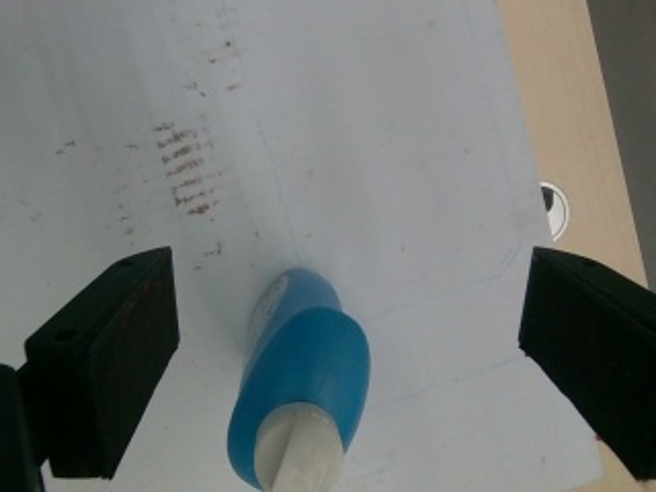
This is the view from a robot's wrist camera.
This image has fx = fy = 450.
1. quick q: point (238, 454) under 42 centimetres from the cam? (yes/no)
Yes
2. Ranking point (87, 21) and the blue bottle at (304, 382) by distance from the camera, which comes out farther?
Point (87, 21)
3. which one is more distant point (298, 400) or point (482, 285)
Point (482, 285)
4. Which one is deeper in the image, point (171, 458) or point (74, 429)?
Point (171, 458)
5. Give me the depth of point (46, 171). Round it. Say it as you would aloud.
Thirty-two centimetres
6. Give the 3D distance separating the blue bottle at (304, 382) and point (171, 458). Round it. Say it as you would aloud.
Twenty-three centimetres
